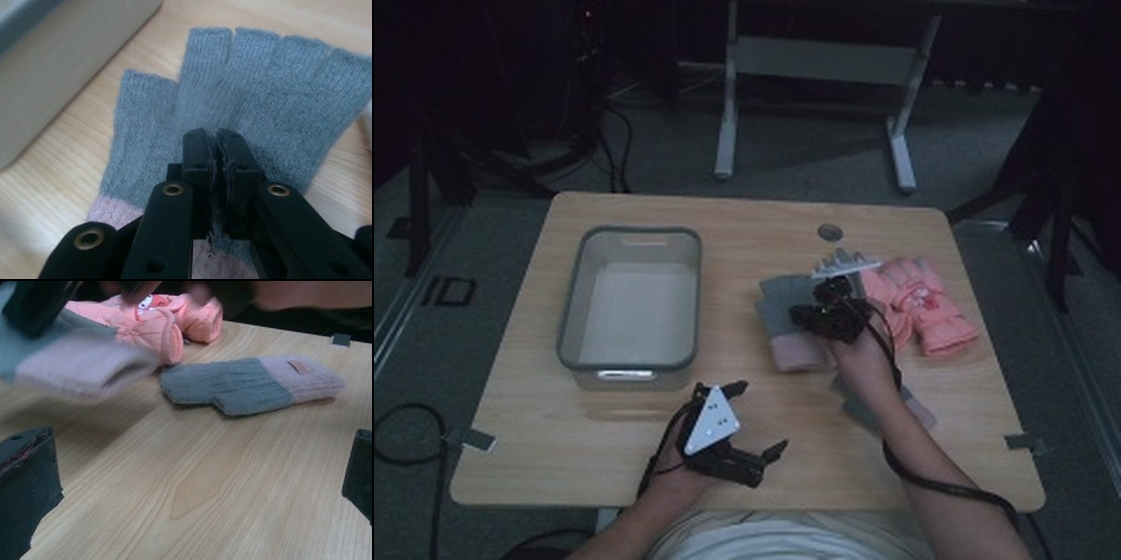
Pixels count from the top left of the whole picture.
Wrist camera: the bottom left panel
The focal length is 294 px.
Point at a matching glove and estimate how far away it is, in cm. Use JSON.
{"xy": [252, 386], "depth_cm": 26.6}
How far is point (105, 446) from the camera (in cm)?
21.2
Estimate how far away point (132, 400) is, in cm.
26.7
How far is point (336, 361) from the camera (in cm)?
34.1
